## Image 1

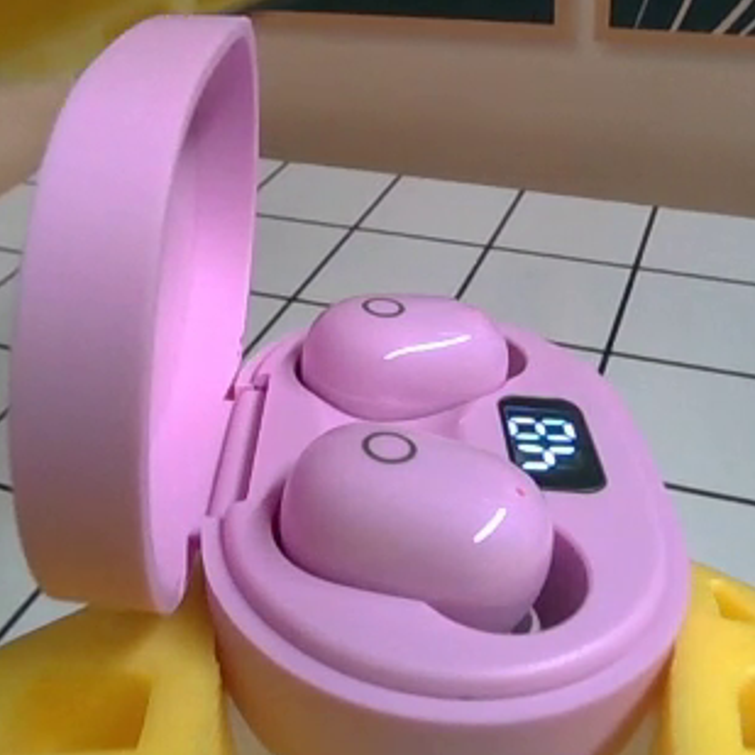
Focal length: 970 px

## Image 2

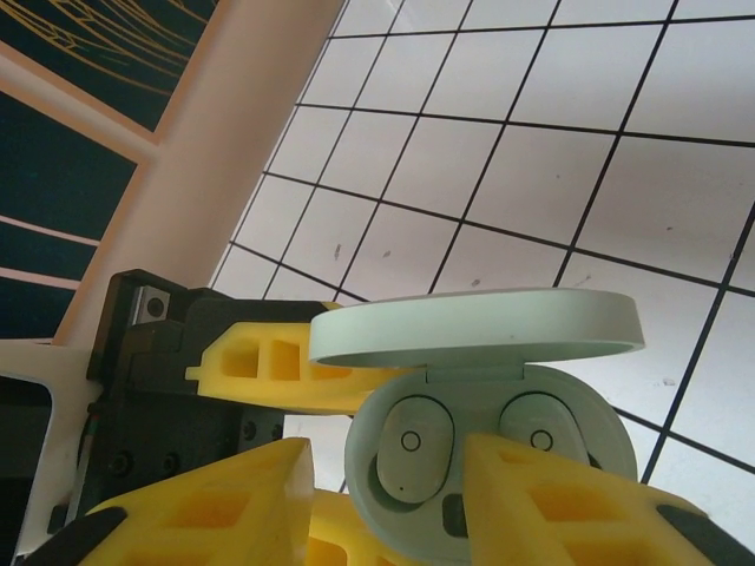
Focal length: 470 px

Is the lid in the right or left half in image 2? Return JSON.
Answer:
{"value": "right"}
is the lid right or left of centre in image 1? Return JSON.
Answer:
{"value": "left"}
